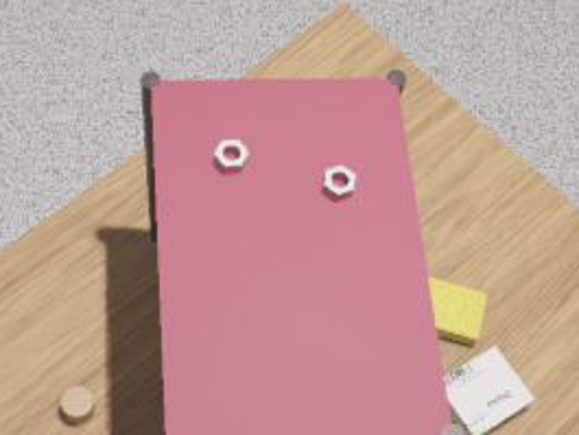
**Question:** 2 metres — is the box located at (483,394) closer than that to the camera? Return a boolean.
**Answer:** true

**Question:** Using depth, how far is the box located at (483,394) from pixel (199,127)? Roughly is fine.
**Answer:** 0.46 metres

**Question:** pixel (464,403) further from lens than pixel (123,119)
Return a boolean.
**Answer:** false

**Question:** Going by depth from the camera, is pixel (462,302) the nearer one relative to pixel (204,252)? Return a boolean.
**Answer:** false

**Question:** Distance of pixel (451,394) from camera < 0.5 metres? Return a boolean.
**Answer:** false

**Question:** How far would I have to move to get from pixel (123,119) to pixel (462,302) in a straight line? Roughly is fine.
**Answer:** 1.21 metres

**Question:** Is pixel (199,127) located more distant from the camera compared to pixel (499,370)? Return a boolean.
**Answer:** false

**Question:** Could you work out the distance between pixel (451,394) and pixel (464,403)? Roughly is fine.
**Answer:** 0.02 metres

